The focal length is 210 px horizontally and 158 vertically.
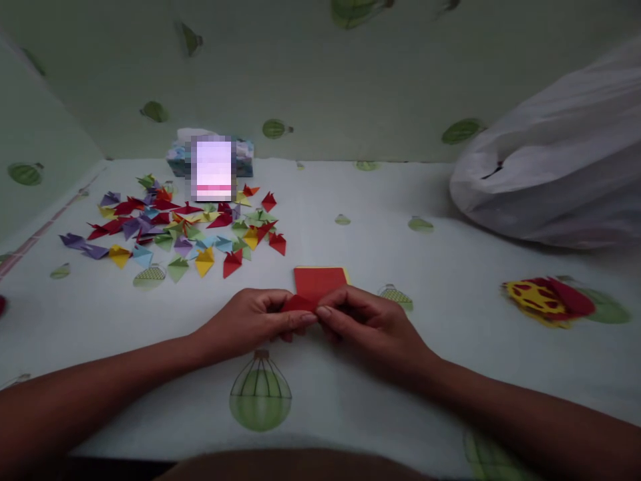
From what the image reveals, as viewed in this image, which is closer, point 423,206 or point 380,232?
point 380,232

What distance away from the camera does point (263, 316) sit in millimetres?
189

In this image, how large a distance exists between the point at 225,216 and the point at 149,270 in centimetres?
17.3

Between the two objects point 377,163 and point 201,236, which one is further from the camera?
point 377,163

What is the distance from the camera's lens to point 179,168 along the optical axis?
14.86 inches

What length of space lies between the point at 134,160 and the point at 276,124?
0.36 metres

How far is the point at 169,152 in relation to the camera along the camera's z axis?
362mm

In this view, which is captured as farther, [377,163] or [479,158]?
[377,163]

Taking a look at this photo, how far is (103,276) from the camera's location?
224 millimetres

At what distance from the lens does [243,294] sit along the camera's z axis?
0.20 meters

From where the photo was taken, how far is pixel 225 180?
15.84 inches

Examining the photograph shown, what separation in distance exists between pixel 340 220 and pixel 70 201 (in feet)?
1.75

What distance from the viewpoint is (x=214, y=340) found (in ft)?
0.53

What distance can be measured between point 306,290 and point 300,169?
15.22 inches

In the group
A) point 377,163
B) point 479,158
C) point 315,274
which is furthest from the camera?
point 377,163

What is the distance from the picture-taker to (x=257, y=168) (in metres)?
0.48

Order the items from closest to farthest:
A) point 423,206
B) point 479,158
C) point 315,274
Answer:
point 315,274
point 479,158
point 423,206

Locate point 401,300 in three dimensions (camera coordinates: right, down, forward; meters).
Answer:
(0.103, 0.107, 0.320)

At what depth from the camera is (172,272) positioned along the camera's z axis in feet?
0.84

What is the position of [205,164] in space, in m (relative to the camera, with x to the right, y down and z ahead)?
(-0.236, -0.213, 0.392)

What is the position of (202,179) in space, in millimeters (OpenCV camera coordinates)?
(-240, -170, 387)

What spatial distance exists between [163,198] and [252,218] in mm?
183

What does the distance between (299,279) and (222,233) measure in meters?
0.17
